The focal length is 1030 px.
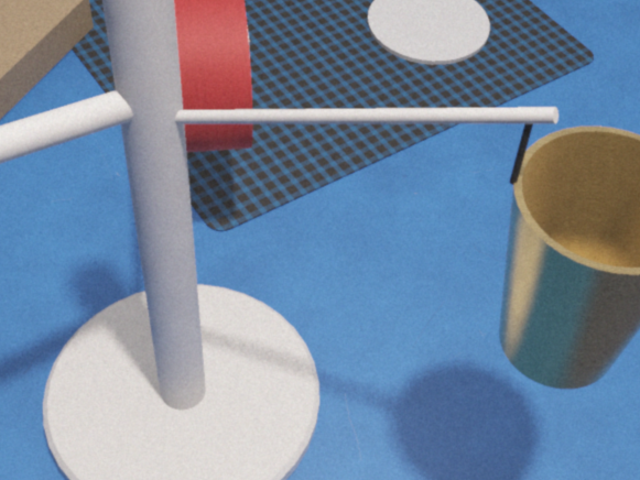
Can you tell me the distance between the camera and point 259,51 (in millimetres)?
821

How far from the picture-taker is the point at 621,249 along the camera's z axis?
42.6 centimetres

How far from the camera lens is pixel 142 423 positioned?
1.939ft

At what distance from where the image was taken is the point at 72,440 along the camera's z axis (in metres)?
0.582

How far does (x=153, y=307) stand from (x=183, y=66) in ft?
0.443

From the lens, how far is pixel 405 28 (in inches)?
33.12

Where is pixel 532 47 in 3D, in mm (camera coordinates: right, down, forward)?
(175, -158, 839)

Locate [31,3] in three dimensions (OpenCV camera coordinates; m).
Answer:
(-0.220, -0.180, 0.793)

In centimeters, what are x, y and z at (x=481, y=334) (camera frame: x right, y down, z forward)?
(10.4, 6.0, 65.7)

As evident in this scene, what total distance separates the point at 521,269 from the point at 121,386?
0.301m

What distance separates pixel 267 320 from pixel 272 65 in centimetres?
25.4

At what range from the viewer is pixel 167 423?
59.2 centimetres

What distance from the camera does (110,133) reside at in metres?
0.757

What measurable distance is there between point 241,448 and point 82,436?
3.54 inches

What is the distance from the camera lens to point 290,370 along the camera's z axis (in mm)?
617

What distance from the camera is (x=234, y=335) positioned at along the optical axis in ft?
2.073
